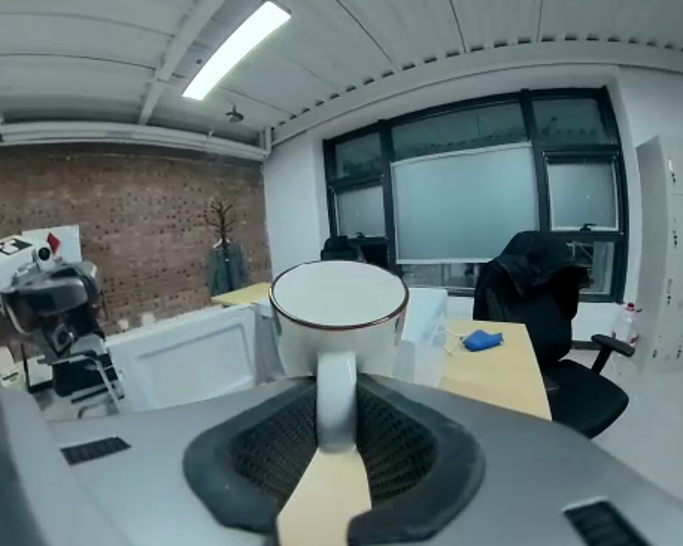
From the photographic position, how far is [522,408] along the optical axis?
16.06 inches

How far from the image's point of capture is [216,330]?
20.32 inches

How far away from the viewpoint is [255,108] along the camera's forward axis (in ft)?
8.008

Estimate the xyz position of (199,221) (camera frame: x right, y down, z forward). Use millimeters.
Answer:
(-1951, -695, 2752)

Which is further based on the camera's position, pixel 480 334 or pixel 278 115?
pixel 278 115

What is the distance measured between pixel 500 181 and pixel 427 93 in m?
1.251

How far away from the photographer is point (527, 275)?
0.880 meters

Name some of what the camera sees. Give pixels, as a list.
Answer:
- cup (337, 311)

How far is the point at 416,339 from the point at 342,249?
8.208 feet

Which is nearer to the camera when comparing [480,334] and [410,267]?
[480,334]

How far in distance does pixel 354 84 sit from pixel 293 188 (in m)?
1.688

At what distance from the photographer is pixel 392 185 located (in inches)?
107.99

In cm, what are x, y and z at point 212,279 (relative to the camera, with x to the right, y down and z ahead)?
(-175.9, 9.9, 284.2)

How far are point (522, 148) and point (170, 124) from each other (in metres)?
4.316

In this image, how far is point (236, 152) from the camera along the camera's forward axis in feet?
9.337

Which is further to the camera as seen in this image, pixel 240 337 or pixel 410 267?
pixel 410 267

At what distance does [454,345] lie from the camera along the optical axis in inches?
30.21

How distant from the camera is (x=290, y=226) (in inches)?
135.18
